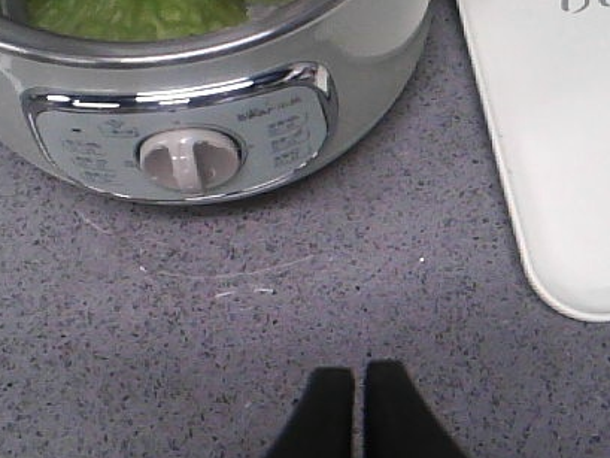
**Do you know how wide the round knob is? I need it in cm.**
Best guess: 2.6 centimeters.

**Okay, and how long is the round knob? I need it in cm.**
It's 3.8 centimeters long.

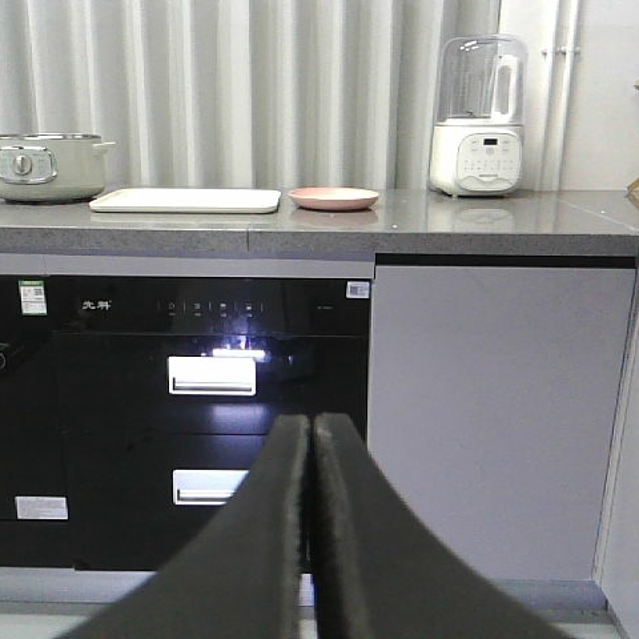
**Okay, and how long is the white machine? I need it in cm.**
It's 35.9 centimeters long.

